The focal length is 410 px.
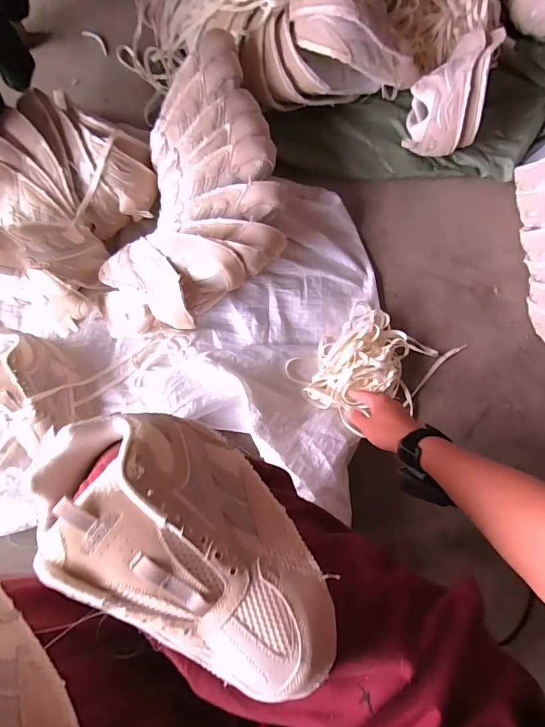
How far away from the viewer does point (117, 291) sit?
2.157 ft

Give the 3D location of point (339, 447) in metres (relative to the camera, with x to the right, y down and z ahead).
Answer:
(0.114, 0.143, 0.696)

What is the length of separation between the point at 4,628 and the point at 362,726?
0.270m

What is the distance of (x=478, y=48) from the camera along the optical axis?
71.0 centimetres

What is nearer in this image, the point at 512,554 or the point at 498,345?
the point at 512,554

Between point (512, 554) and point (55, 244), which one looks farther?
point (55, 244)

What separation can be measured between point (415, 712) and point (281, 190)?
0.662 metres

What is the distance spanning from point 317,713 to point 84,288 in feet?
2.215

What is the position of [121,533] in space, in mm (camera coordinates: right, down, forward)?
(-94, 107, 255)

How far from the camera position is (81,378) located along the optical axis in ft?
2.397

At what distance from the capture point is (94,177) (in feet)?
2.160

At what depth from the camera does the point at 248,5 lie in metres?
0.650

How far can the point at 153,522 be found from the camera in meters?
0.258

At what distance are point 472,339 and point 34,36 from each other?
1.059m

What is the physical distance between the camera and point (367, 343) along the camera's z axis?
2.454 ft

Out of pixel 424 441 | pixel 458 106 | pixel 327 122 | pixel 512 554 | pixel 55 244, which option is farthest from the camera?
pixel 327 122

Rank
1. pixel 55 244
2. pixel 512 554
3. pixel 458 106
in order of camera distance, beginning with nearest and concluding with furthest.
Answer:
pixel 512 554
pixel 55 244
pixel 458 106

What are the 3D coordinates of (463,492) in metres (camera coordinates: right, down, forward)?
(0.196, 0.133, 0.418)

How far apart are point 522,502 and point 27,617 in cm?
41.7

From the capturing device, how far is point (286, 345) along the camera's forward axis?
778 mm

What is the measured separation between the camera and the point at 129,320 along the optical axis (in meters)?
0.658

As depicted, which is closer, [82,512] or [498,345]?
[82,512]
